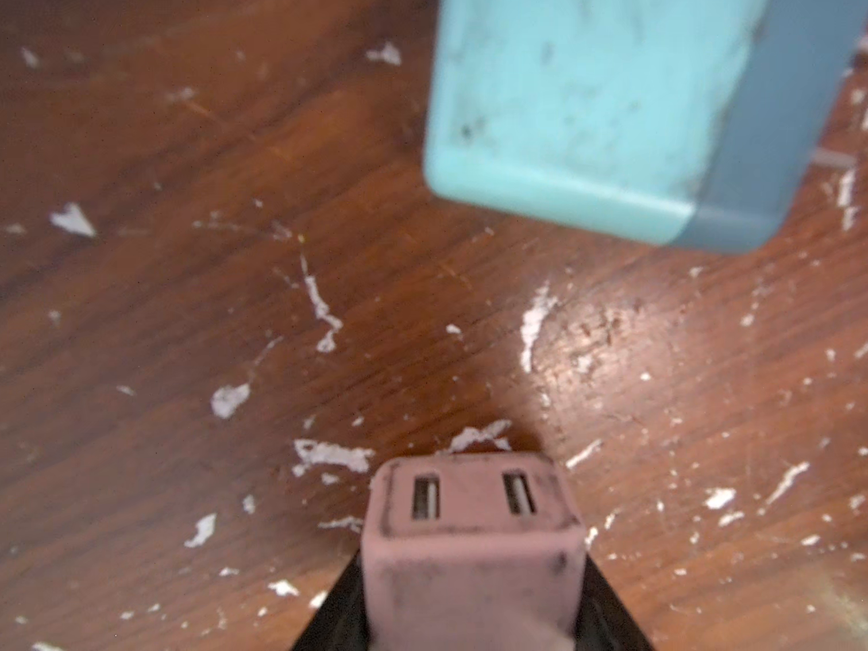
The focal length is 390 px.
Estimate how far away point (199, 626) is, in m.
0.097
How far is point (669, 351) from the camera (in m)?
0.085
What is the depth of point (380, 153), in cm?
6.4
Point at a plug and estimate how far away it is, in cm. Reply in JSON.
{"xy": [472, 503], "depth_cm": 7.3}
